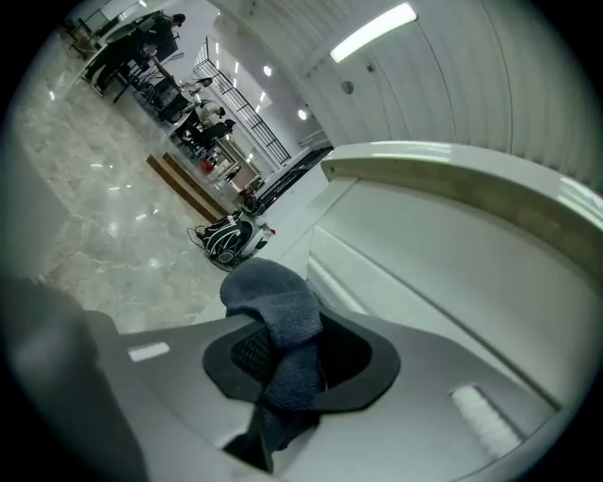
Input: Is the spot at (331, 202) or the spot at (425, 228) the nearer one? Use a full sentence.
Output: Looking at the spot at (331, 202) and the spot at (425, 228), the camera sits closer to the spot at (425, 228).
Input: Let me know the depth of the spot at (210, 312). Tell me briefly.
Output: The spot at (210, 312) sits 177 mm from the camera.
Input: Check whether the distance from the camera to the spot at (333, 320) exceeds 200 mm.
Output: No
Input: Camera-to-spot at (310, 227) range? Use a full sentence.
Output: The z-distance from the camera to the spot at (310, 227) is 170 mm.
